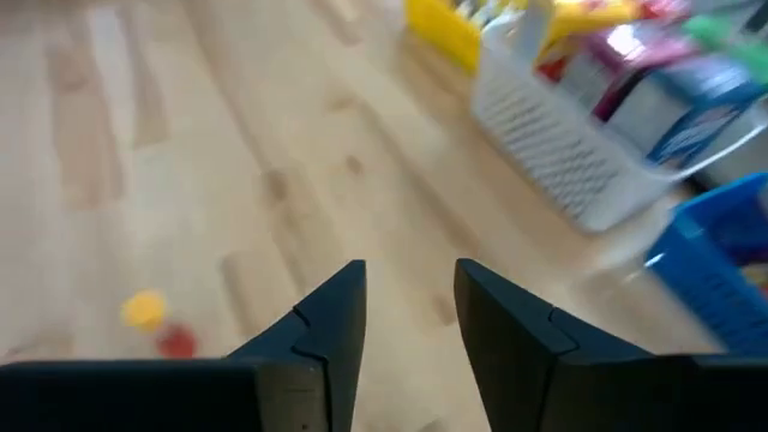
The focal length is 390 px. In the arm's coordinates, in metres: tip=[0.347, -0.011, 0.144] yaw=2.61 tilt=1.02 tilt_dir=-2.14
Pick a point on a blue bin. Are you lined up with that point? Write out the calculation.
Blue bin: at (697, 270)
Spot straight below the gripper: (383, 402)
Gap right in the image ≈ 0.216 m
Gap up in the image ≈ 0.079 m
Image right, in the arm's axes = (cos(yaw), sin(yaw)) = (cos(2.61), sin(2.61)) = (-0.862, 0.507)
Image up, in the arm's axes = (-sin(yaw), cos(yaw)) = (-0.507, -0.862)
Move = gap right · image right + gap up · image up = 0.216 · (-0.862, 0.507) + 0.079 · (-0.507, -0.862) = (-0.226, 0.041) m
New position = tip + move = (0.347, -0.011) + (-0.226, 0.041) = (0.121, 0.030) m
Length of the move = √((-0.226)² + 0.041²) = 0.230 m
Lined up (within 0.02 m)? 0.230 ≥ 0.02, so no
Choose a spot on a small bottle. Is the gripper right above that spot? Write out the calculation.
Small bottle: at (145, 307)
Spot straight below the gripper: (383, 402)
Gap right in the image ≈ -0.117 m
Gap up in the image ≈ 0.025 m
Image right, in the arm's axes = (cos(yaw), sin(yaw)) = (cos(2.61), sin(2.61)) = (-0.862, 0.507)
Image up, in the arm's axes = (-sin(yaw), cos(yaw)) = (-0.507, -0.862)
Move = gap right · image right + gap up · image up = -0.117 · (-0.862, 0.507) + 0.025 · (-0.507, -0.862) = (0.088, -0.081) m
New position = tip + move = (0.347, -0.011) + (0.088, -0.081) = (0.435, -0.092) m
Length of the move = √(0.088² + (-0.081)²) = 0.120 m
Lined up (within 0.02 m)? 0.120 ≥ 0.02, so no
